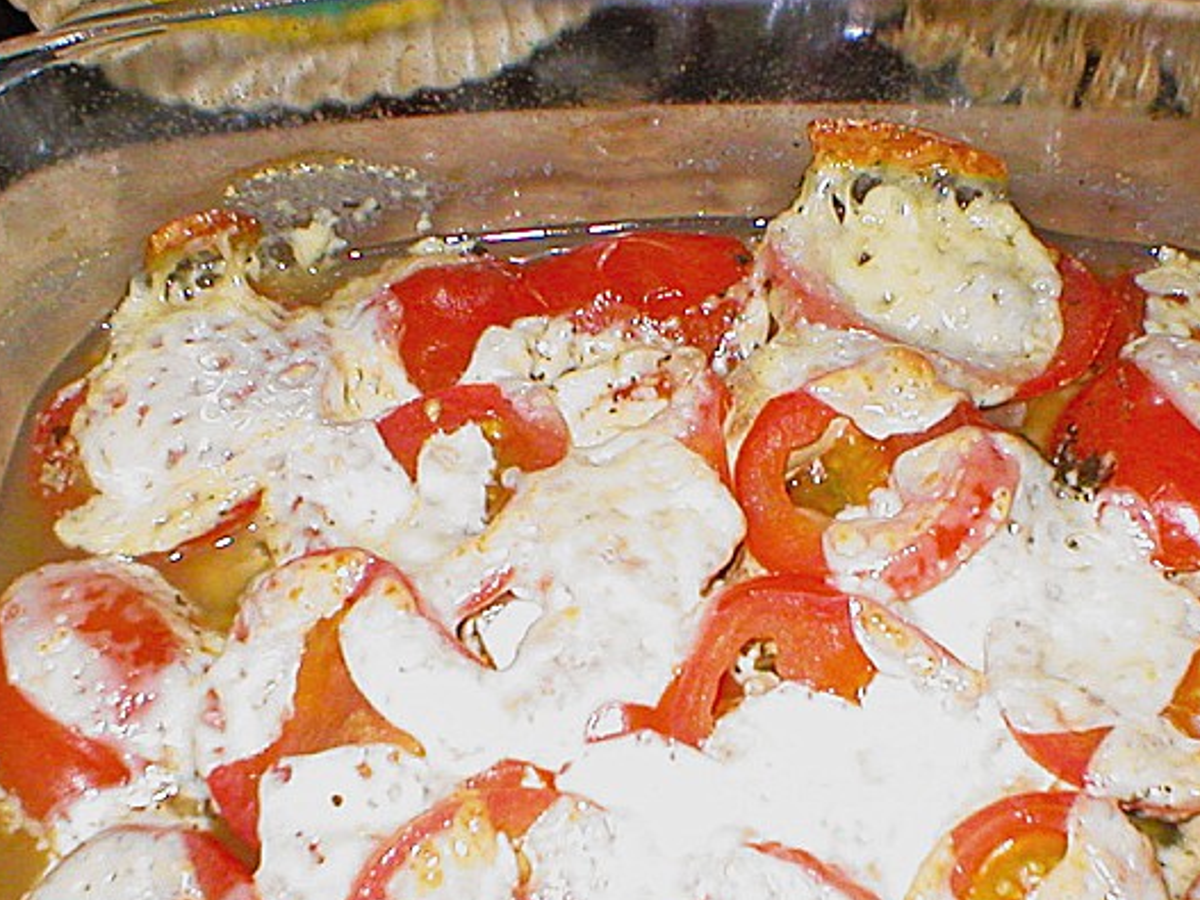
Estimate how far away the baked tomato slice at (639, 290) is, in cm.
48.7
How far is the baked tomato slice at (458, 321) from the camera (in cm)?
47.9
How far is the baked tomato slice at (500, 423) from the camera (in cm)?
46.2
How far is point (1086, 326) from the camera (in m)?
0.483
